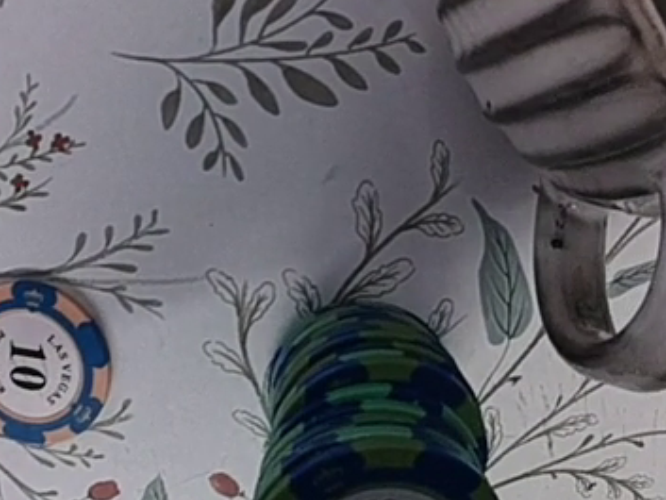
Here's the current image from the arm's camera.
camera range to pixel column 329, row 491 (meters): 0.086
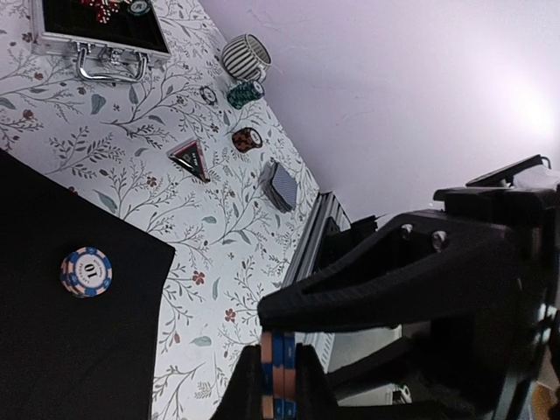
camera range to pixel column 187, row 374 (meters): 0.260
